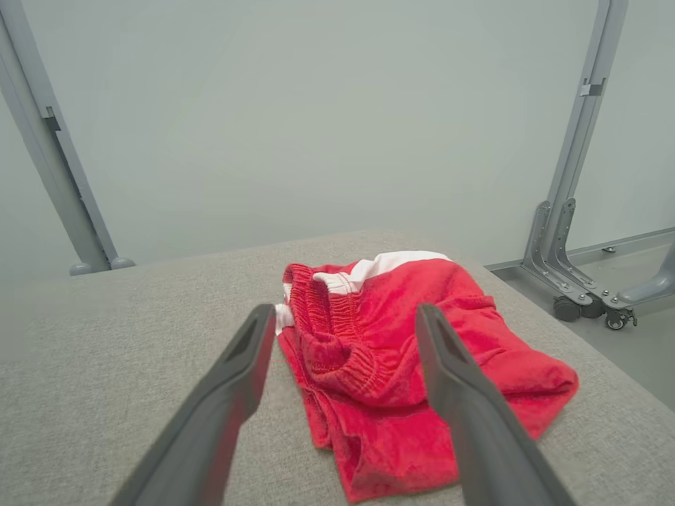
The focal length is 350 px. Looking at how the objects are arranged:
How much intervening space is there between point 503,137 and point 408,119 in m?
0.224

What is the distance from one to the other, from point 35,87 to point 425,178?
67.9 centimetres

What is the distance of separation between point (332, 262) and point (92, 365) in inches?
8.45

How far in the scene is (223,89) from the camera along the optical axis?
0.581m

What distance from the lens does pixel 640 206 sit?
36.46 inches

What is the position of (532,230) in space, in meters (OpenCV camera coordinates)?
(0.494, -0.057, 0.882)

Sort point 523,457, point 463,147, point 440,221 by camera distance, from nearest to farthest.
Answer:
point 523,457
point 463,147
point 440,221

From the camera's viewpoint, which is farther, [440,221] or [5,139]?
[440,221]

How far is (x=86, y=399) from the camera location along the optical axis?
0.192 m

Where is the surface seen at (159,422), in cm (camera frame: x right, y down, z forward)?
(-9.6, 9.1, 17.8)

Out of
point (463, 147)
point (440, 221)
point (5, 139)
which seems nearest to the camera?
point (5, 139)

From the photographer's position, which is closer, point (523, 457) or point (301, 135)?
point (523, 457)

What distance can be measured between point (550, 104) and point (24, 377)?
0.921m

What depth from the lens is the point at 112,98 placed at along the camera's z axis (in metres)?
0.546

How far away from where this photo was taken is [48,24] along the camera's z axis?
487 mm

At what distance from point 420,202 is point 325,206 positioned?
211mm

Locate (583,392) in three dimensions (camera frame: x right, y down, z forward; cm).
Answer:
(14.5, 8.2, 19.4)

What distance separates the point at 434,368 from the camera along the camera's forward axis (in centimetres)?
8.3

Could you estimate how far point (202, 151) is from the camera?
612 millimetres

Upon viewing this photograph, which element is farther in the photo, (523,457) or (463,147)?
(463,147)

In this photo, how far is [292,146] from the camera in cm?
64.9

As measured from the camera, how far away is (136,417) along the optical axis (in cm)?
18.1

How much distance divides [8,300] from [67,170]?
372 millimetres
